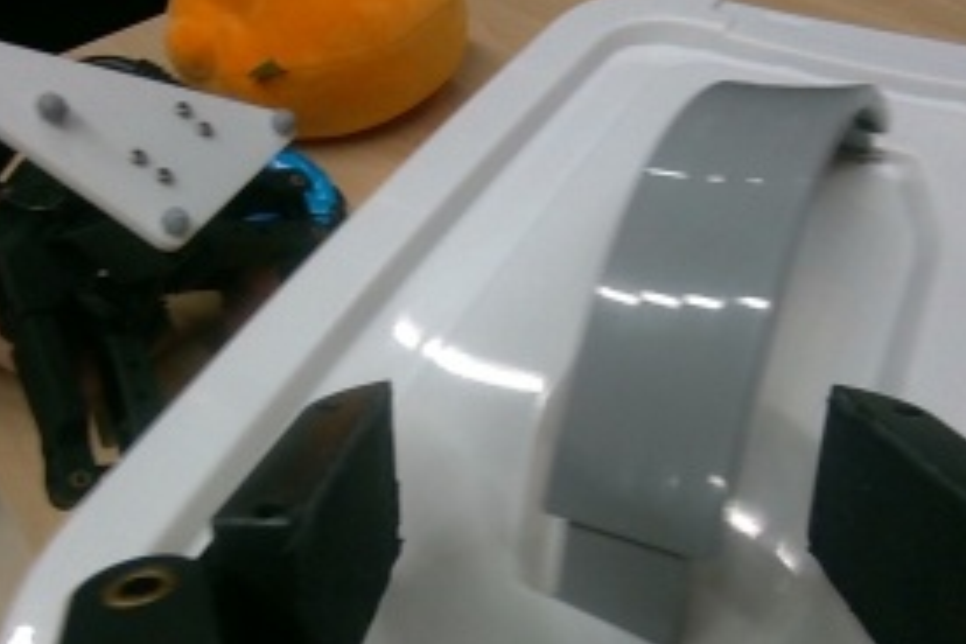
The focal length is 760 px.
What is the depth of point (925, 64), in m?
0.19
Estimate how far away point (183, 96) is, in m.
0.20
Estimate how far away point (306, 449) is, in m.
0.08
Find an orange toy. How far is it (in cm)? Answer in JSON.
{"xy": [323, 50], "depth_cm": 34.3}
